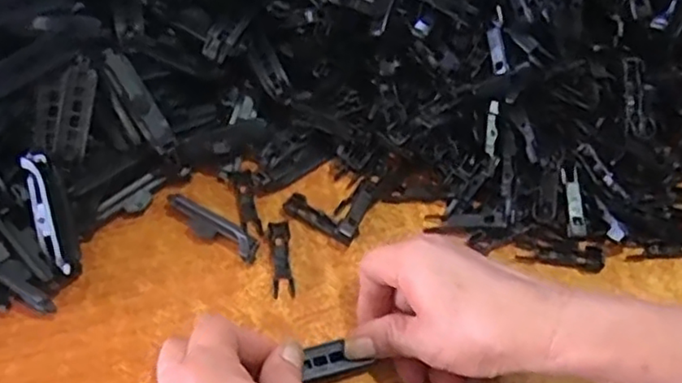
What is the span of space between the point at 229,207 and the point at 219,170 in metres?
0.029

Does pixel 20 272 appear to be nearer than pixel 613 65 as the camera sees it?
Yes

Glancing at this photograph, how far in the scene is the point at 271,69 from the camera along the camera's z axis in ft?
1.506

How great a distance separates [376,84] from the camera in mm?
464

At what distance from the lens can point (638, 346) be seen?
29.2cm

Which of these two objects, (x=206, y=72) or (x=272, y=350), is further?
(x=206, y=72)

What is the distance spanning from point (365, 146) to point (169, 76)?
147mm

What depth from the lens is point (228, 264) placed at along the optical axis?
16.59 inches

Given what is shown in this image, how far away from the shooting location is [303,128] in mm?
453

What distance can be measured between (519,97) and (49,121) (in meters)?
0.310

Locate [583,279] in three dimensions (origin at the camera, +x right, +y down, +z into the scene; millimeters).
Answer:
(156, 57, 415)

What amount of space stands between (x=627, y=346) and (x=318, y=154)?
251mm

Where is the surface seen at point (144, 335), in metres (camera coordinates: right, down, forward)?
(-0.120, 0.087, 0.393)

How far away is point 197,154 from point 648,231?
0.307 meters

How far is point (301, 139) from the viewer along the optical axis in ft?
1.506

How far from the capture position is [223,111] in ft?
1.550

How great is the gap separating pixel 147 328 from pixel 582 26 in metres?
0.354

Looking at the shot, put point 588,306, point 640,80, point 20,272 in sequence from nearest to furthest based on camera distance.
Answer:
point 588,306 → point 20,272 → point 640,80

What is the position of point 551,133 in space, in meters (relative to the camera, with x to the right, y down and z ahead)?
(0.145, -0.040, 0.444)

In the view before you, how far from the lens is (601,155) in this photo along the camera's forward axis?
0.442 m

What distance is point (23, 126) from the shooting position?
412 millimetres

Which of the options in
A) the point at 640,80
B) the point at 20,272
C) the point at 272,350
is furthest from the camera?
the point at 640,80

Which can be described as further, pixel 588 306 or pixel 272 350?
pixel 272 350
